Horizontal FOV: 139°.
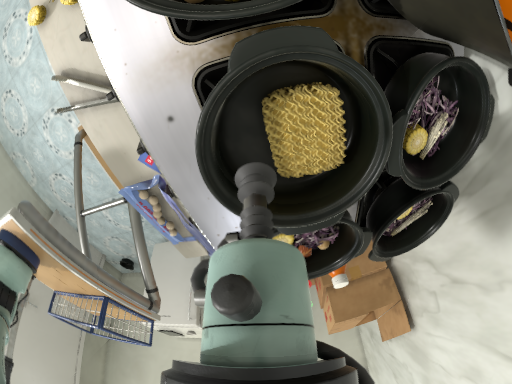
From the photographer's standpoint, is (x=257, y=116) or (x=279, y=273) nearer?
(x=279, y=273)

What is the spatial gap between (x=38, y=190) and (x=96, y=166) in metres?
1.030

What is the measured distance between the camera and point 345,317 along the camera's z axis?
0.679 m

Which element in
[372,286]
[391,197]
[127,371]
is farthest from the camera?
[127,371]

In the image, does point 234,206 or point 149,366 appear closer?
point 234,206

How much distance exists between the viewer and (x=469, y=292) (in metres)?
0.289

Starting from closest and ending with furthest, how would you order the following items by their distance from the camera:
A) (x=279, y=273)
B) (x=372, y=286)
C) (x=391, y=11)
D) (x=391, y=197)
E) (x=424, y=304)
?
(x=279, y=273) < (x=391, y=11) < (x=391, y=197) < (x=424, y=304) < (x=372, y=286)

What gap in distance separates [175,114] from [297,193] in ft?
0.615

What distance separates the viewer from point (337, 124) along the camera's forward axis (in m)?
0.196

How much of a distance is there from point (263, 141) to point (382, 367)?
5.072 feet

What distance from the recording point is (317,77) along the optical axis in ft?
0.633

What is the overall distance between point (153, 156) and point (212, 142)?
0.141 metres

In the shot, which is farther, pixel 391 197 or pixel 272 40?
pixel 391 197

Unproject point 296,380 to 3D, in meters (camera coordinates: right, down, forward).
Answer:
(0.009, 0.041, 0.032)

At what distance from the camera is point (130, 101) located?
219mm

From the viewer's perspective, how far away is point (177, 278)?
5.021 ft

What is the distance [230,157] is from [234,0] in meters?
0.173

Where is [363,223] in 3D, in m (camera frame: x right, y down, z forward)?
(0.244, 0.071, 0.431)

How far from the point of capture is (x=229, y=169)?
0.241m

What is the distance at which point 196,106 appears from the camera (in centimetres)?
23.8

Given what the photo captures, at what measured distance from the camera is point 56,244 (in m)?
0.368

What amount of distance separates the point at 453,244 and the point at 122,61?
0.767m

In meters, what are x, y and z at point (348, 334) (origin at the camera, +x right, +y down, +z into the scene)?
(0.788, 1.214, 1.386)
